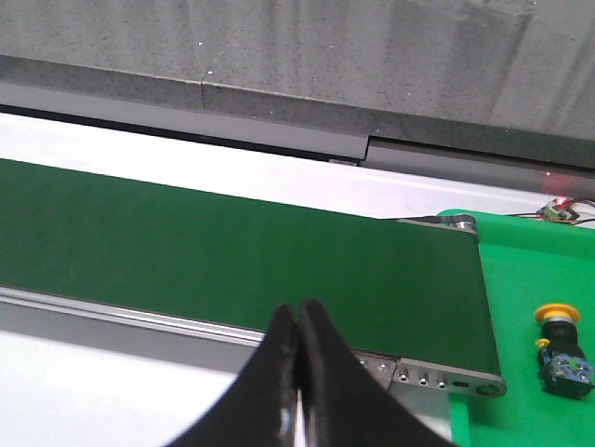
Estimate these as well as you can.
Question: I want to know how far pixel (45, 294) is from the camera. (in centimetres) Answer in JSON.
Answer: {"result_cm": 36.5}

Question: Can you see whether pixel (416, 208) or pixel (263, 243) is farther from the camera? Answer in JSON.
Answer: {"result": "pixel (416, 208)"}

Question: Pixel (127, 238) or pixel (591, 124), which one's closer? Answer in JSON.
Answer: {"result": "pixel (127, 238)"}

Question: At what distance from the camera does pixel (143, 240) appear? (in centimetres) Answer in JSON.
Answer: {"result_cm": 41.2}

